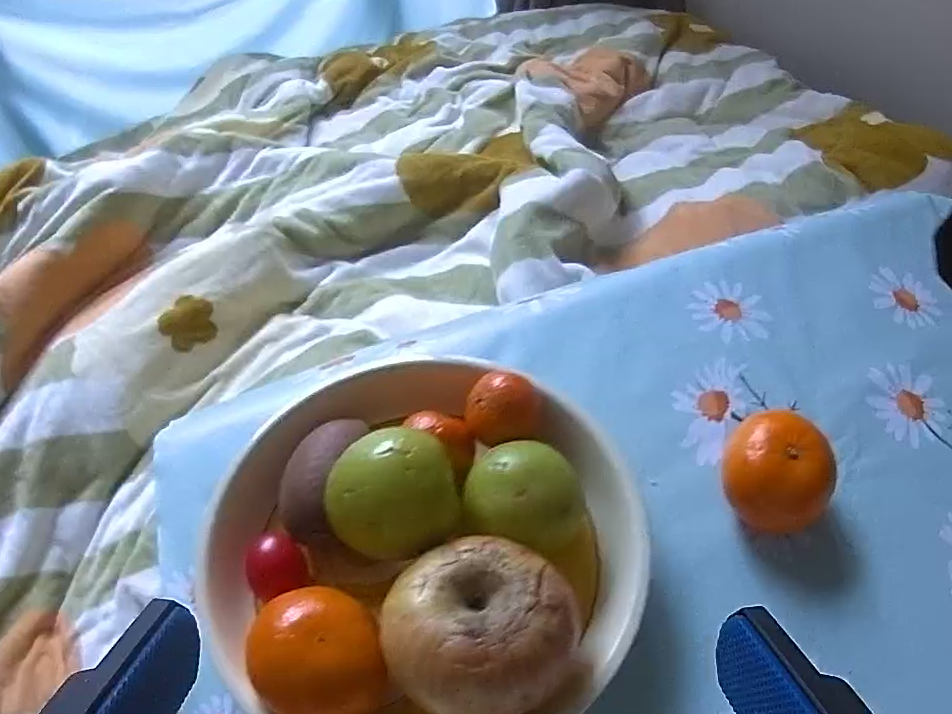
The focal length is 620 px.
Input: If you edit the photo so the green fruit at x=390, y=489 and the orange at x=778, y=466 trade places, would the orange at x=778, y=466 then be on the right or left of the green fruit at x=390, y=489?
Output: left
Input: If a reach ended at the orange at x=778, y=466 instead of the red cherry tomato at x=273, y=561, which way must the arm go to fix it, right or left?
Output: left
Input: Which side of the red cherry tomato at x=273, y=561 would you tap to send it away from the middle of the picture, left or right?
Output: right
